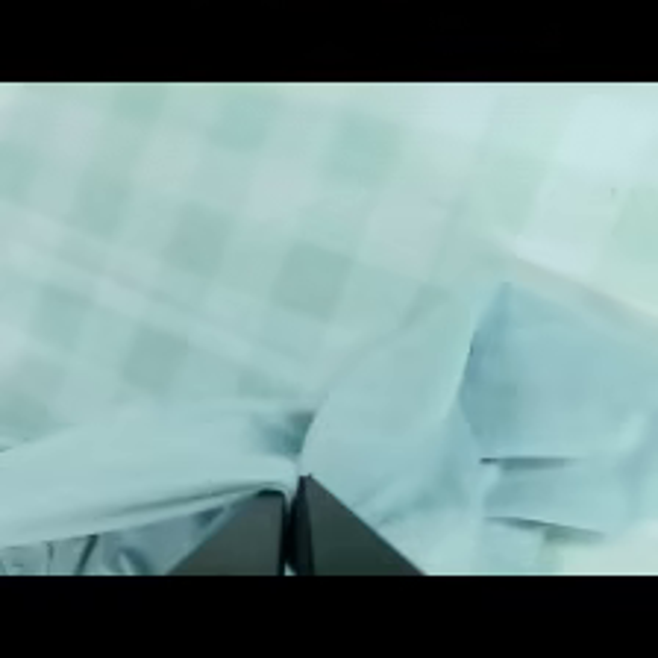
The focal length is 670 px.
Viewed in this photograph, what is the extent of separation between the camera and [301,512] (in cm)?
17.6

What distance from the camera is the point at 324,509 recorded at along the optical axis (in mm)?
168

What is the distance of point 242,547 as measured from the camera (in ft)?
0.47

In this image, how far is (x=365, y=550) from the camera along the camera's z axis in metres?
0.14

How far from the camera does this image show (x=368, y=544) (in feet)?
0.47

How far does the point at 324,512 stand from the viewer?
0.546 feet

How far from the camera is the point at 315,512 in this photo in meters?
0.17

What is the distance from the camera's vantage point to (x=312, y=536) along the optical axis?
0.16 m

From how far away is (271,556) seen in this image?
14.2 centimetres
